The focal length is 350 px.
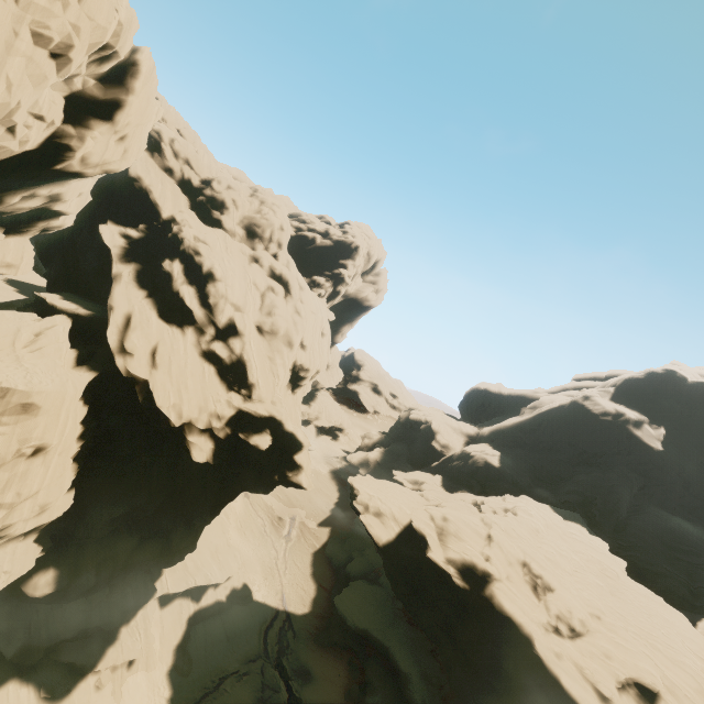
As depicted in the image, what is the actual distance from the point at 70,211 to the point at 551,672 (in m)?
51.7

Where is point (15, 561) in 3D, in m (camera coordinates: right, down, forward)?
(-20.60, 12.85, 21.58)

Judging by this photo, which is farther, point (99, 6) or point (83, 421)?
point (83, 421)

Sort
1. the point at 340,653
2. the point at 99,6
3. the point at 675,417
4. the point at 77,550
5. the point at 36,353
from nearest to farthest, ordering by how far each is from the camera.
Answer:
the point at 99,6 → the point at 36,353 → the point at 77,550 → the point at 340,653 → the point at 675,417

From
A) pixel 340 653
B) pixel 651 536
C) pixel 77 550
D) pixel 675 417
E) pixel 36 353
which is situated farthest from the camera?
pixel 675 417

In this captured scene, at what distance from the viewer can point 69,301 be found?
1150 inches

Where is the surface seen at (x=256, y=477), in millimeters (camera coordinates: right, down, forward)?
(-8570, 11344, 31703)

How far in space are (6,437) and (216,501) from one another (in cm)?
1619

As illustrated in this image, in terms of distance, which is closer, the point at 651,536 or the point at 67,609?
the point at 67,609

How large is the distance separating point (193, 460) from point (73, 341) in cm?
1351

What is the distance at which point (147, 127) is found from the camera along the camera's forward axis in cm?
2538

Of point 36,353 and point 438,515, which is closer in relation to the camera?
point 36,353

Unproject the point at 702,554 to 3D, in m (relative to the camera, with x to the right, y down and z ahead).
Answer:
(45.32, 26.25, 45.53)

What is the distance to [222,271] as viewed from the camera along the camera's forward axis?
35750 mm

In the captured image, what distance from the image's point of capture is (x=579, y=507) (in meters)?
52.0

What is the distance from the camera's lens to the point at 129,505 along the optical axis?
86.7 feet

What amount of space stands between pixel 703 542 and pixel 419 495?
38056mm

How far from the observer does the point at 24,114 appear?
60.1 feet

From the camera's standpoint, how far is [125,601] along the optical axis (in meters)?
29.7

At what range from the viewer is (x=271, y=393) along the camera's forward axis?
111 feet

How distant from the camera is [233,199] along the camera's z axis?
4444 cm

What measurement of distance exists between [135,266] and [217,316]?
8.87 m

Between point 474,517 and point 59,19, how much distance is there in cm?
4775
